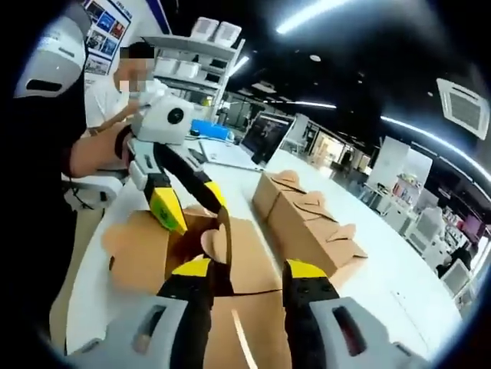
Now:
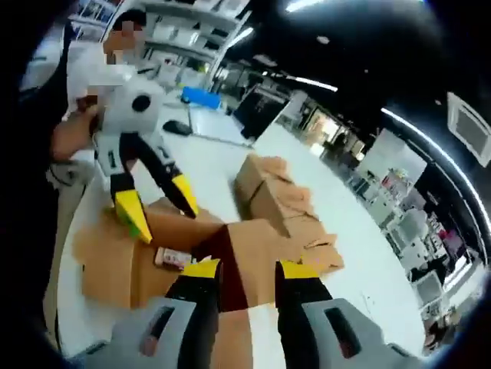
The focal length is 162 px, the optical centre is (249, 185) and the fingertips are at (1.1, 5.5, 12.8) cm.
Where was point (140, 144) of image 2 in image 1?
[172, 154]
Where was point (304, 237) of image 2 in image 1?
[324, 233]
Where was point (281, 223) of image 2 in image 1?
[302, 223]
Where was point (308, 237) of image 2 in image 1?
[328, 232]
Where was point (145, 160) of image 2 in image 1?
[175, 171]
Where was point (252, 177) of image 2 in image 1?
[269, 191]
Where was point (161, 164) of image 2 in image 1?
[193, 171]
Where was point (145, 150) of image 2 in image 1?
[177, 159]
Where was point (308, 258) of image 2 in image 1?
[330, 250]
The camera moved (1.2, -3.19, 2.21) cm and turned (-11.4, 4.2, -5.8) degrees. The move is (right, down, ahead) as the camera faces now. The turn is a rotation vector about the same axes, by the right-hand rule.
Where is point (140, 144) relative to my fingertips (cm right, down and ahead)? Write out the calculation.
In image 1: (172, 154)
Lens distortion: too large to triangulate
Depth ≈ 13.4 cm
Right of the camera ≈ -11.1 cm
Down from the camera ≈ -4.2 cm
From the fingertips = (right, down, depth) − fingertips = (-11.1, -4.2, 13.4) − (1.1, 5.5, 12.8) = (-12.2, -9.7, 0.6) cm
Between the fingers? no
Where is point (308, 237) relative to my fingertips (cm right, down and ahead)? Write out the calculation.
In image 1: (328, 232)
Lens distortion: too large to triangulate
Depth ≈ 19.2 cm
Right of the camera ≈ 7.7 cm
Down from the camera ≈ 6.6 cm
From the fingertips = (right, down, depth) − fingertips = (7.7, 6.6, 19.2) − (1.1, 5.5, 12.8) = (6.6, 1.1, 6.4) cm
Between the fingers? no
